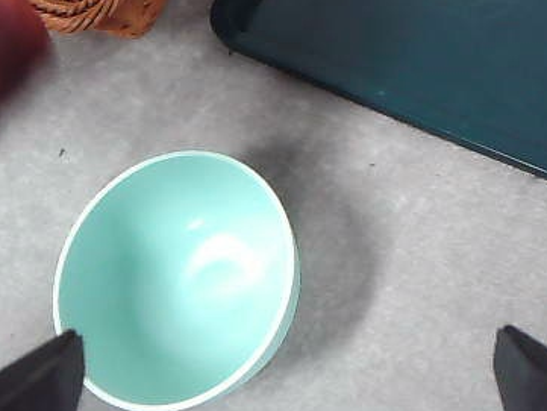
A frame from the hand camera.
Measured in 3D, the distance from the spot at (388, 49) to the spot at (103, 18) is 156 mm.
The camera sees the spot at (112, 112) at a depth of 426 mm.
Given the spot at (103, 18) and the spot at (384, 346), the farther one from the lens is the spot at (103, 18).
